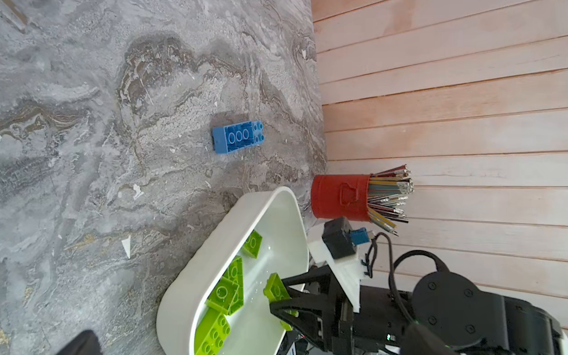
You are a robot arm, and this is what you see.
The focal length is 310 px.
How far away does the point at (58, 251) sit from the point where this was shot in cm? 22.3
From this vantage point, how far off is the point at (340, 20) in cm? 71.8
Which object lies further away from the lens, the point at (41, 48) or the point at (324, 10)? point at (324, 10)
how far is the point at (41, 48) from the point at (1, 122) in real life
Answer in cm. 6.1
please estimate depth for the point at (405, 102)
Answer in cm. 71.4
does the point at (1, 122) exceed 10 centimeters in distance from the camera yes
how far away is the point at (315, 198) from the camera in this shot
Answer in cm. 66.2
